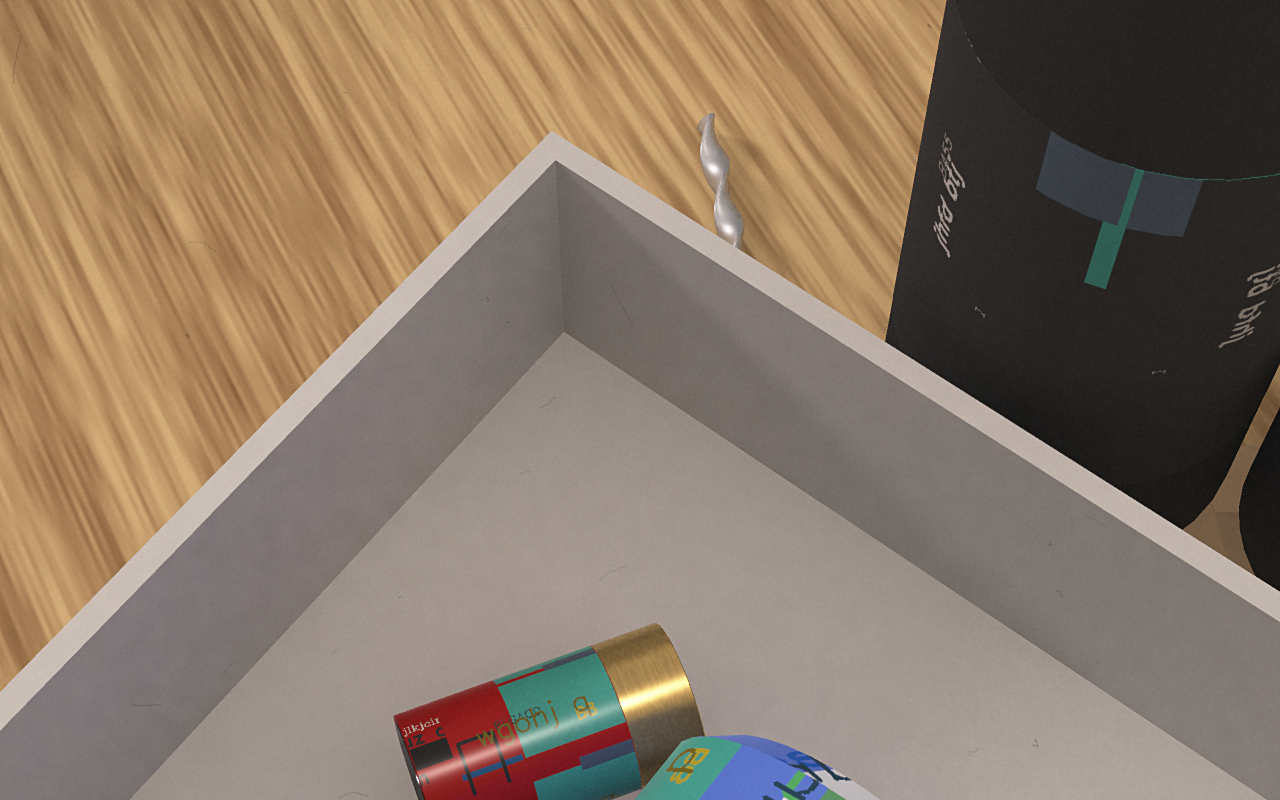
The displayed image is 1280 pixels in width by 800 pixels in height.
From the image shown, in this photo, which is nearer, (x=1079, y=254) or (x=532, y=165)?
(x=1079, y=254)

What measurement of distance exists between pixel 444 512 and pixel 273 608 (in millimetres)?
50

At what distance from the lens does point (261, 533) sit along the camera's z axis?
48.9 centimetres

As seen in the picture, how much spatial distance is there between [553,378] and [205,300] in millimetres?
92

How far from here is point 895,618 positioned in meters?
0.531

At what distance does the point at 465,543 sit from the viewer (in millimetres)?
541

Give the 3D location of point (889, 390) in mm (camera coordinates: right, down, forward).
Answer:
(53, -2, 486)

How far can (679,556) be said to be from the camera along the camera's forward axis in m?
0.539

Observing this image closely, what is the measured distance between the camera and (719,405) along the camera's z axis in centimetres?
54.4

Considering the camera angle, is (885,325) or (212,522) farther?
(885,325)

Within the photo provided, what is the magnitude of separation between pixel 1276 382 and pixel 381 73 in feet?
0.806

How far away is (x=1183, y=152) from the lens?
1.316 ft

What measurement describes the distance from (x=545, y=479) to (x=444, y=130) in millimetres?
110

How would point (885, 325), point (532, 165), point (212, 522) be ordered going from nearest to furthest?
point (212, 522)
point (532, 165)
point (885, 325)

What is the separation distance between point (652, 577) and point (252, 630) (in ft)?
0.305

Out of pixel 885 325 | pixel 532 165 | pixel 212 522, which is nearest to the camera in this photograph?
pixel 212 522

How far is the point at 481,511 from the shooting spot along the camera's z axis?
54.5cm

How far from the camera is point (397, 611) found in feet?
1.745

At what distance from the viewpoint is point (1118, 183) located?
41.3cm

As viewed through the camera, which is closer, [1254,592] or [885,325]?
[1254,592]

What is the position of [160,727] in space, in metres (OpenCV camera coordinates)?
(-0.105, 0.071, 0.501)

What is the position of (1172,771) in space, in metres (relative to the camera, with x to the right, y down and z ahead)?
(0.119, 0.083, 0.513)

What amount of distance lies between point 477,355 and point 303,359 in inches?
2.31
